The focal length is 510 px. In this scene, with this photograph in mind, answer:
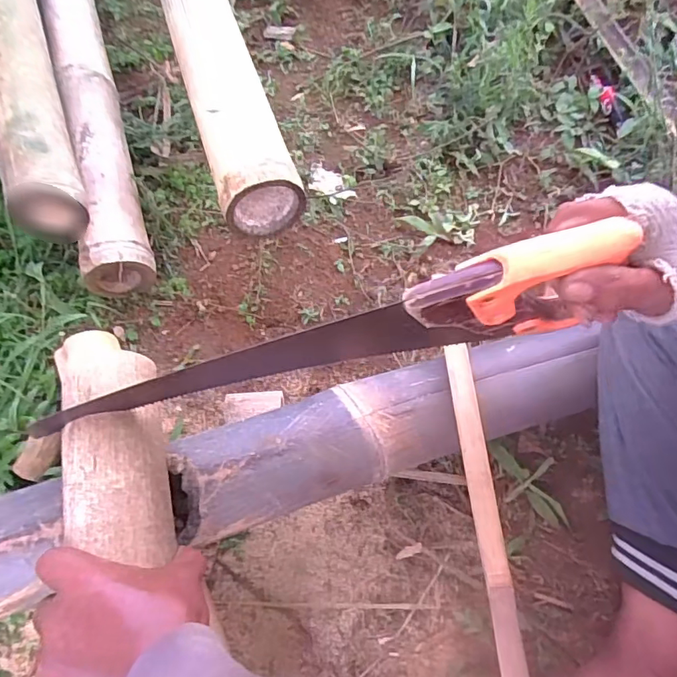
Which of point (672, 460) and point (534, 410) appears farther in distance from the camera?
point (534, 410)

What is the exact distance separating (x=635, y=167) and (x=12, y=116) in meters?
0.858

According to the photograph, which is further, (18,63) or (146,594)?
(18,63)

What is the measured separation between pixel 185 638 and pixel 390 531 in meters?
0.294

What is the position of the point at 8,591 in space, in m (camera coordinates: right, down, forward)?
(-0.256, 0.197, 0.395)

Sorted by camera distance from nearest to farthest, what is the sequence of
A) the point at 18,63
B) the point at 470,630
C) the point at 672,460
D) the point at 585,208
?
the point at 585,208 → the point at 672,460 → the point at 470,630 → the point at 18,63

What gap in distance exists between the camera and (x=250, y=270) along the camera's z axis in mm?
725

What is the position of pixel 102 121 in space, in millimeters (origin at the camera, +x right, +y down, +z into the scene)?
(-331, -304, 713)

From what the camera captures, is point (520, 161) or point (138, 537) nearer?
point (138, 537)

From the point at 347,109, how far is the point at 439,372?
59.0 cm

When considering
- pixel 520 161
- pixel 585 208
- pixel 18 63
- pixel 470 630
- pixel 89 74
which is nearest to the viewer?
pixel 585 208

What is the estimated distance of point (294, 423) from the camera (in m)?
0.463

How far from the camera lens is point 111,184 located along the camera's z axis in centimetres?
66.6

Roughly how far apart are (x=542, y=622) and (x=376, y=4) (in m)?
1.052

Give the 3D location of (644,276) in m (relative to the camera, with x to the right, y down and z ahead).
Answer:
(0.178, -0.036, 0.296)

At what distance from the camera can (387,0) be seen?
0.972 metres

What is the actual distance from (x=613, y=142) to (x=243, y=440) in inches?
30.20

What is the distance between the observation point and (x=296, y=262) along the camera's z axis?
0.733 meters

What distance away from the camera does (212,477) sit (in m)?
0.432

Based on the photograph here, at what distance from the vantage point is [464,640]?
493mm

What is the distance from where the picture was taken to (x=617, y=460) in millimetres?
485

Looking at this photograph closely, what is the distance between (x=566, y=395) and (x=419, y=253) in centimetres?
30.0

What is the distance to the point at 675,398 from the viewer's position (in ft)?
1.429
